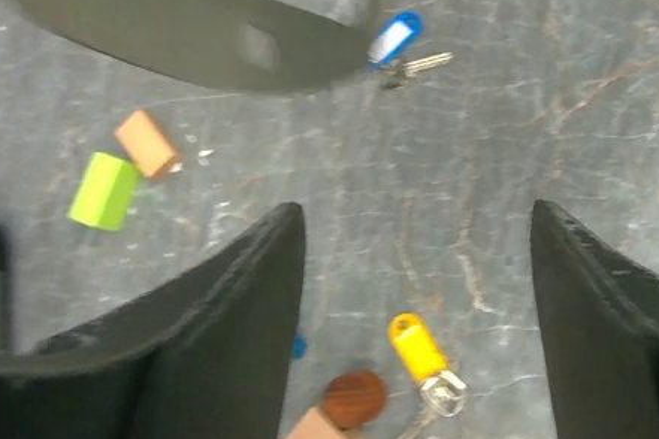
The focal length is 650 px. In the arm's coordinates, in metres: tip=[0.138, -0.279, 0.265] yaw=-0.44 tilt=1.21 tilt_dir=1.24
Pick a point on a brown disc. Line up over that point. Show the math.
Brown disc: at (354, 399)
Where the gripper would land: (540, 293)
Gap right in the image ≈ -0.104 m
Gap up in the image ≈ -0.057 m
Image right, in the arm's axes = (cos(yaw), sin(yaw)) = (cos(-0.44), sin(-0.44)) = (0.905, -0.426)
Image up, in the arm's axes = (-sin(yaw), cos(yaw)) = (0.426, 0.905)
Move = gap right × image right + gap up × image up = -0.104 × (0.905, -0.426) + (-0.057) × (0.426, 0.905) = (-0.118, -0.007) m
Target = tip + move = (0.138, -0.279) + (-0.118, -0.007) = (0.020, -0.286) m
Length of the move = √((-0.118)² + (-0.007)²) = 0.118 m
Lined up before moving (within 0.02 m)? 0.118 ≥ 0.02, so no
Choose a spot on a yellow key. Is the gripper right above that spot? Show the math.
Yellow key: at (411, 339)
Where the gripper would land: (540, 293)
Gap right in the image ≈ -0.078 m
Gap up in the image ≈ -0.025 m
Image right, in the arm's axes = (cos(yaw), sin(yaw)) = (cos(-0.44), sin(-0.44)) = (0.905, -0.426)
Image up, in the arm's axes = (-sin(yaw), cos(yaw)) = (0.426, 0.905)
Move = gap right × image right + gap up × image up = -0.078 × (0.905, -0.426) + (-0.025) × (0.426, 0.905) = (-0.081, 0.011) m
Target = tip + move = (0.138, -0.279) + (-0.081, 0.011) = (0.057, -0.268) m
Length of the move = √((-0.081)² + 0.011²) = 0.082 m
Lined up (within 0.02 m)? 0.082 ≥ 0.02, so no
